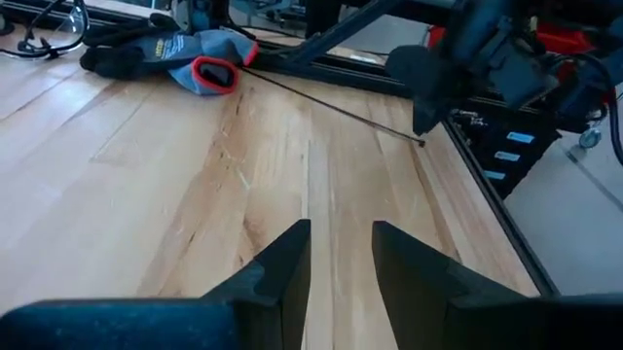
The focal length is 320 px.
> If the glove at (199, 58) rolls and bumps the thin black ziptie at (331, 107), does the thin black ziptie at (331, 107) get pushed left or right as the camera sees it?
right
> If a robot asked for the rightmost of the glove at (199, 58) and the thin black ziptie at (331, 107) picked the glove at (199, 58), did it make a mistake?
yes
